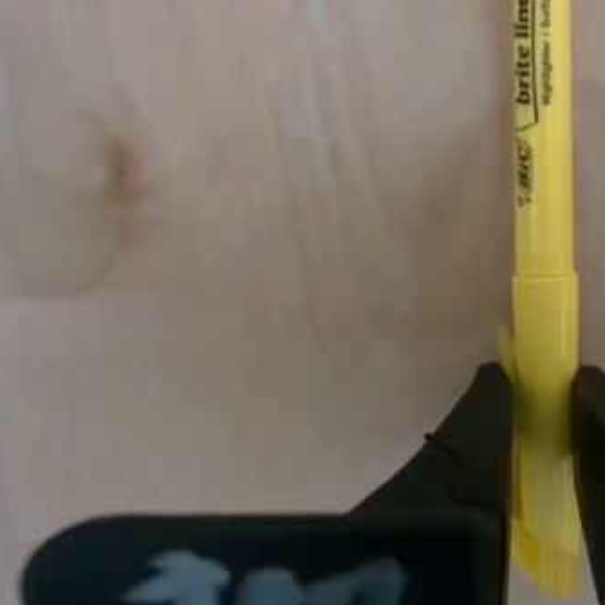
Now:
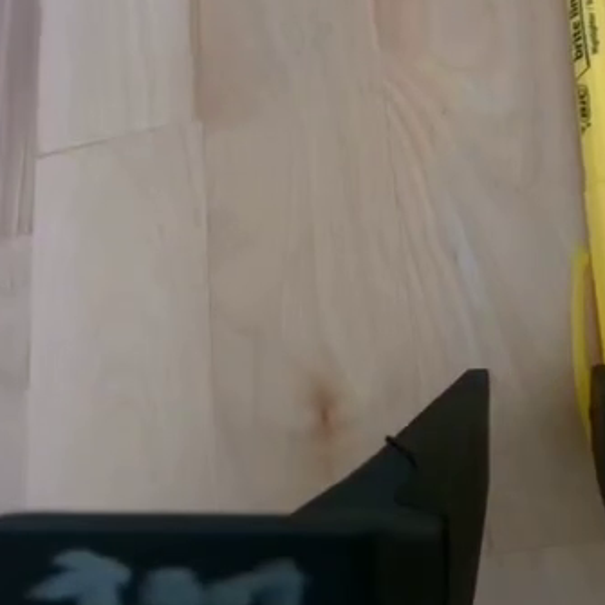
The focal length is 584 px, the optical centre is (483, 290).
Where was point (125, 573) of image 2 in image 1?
on the gripper
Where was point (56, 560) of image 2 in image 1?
on the gripper
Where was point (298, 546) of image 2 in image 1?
on the gripper
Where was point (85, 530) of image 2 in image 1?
on the gripper
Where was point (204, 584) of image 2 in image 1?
on the gripper
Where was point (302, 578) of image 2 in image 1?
on the gripper
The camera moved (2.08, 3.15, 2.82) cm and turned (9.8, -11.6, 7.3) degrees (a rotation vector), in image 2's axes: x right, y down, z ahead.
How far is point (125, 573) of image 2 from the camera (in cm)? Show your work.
Match in image 1: it moves with the camera, so can't triangulate
Depth ≈ 3.5 cm
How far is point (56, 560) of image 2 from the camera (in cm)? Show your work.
Match in image 1: it moves with the camera, so can't triangulate
Depth ≈ 3.5 cm
